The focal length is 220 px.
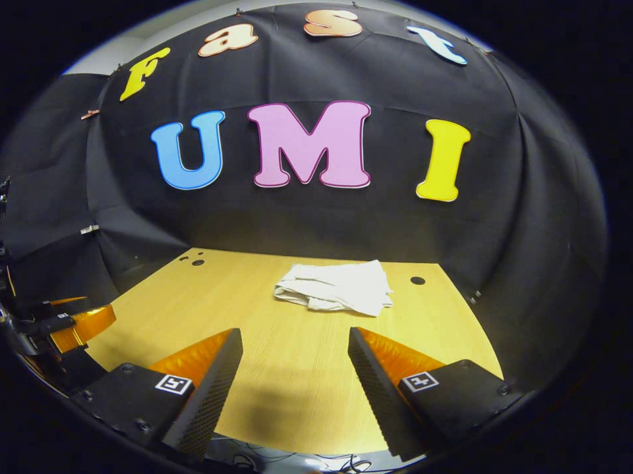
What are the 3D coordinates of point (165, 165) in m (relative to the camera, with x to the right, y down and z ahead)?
(-0.568, -0.322, 0.615)

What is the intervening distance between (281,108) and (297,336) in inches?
27.45

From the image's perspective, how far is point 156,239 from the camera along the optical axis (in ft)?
2.650

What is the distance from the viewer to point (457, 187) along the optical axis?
1.900 ft

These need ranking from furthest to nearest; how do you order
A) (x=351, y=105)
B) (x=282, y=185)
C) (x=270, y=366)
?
(x=282, y=185)
(x=351, y=105)
(x=270, y=366)

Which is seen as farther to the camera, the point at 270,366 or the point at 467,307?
the point at 467,307

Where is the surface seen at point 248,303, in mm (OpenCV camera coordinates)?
(-193, 219, 556)

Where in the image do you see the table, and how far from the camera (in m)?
(239,309), 0.529 m

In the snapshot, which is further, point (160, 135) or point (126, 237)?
point (126, 237)

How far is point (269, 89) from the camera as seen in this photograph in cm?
47.0

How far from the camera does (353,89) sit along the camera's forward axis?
45.9 centimetres

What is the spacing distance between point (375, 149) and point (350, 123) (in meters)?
0.114

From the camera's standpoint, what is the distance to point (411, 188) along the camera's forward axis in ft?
2.003

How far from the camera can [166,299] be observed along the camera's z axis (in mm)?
529

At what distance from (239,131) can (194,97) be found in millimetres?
246

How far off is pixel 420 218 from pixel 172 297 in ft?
2.902

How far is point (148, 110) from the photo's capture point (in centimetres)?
47.3

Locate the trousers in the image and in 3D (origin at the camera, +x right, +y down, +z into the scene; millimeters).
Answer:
(337, 286), at (61, 157, 579)

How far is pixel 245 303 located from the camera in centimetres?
55.8
